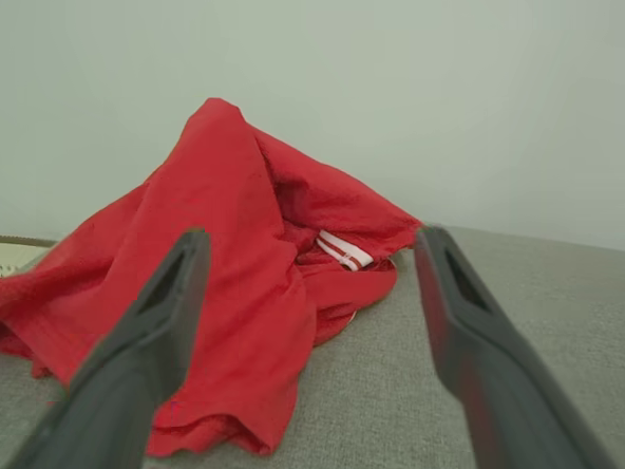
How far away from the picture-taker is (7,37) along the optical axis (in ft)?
2.177

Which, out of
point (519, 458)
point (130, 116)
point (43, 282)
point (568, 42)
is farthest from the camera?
point (130, 116)

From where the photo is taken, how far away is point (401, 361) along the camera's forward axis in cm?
30.8

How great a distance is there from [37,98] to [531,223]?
679 millimetres

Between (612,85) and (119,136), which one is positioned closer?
(612,85)

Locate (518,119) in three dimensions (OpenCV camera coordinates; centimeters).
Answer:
(24.4, -13.6, 60.6)

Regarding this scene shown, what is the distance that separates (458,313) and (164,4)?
0.648m

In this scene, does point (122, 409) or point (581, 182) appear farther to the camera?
point (581, 182)

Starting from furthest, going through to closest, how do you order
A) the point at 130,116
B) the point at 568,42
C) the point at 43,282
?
the point at 130,116
the point at 568,42
the point at 43,282

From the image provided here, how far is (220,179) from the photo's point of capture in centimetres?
31.6

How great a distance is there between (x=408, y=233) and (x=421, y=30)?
32.3 centimetres

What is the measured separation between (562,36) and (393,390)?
0.474 m

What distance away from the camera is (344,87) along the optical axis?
623 millimetres

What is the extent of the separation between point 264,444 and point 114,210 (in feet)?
0.578

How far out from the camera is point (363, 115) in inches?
24.92

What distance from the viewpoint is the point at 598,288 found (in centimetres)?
40.1

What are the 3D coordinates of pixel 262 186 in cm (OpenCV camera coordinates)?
(-3.3, -3.1, 33.4)

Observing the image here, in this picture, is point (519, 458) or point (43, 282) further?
point (43, 282)

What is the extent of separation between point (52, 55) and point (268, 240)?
0.532 m

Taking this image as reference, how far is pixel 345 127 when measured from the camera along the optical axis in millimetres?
642

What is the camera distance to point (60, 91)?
681mm

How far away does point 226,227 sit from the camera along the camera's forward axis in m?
0.299

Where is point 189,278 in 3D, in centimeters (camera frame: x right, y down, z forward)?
(-2.3, 0.8, 9.6)
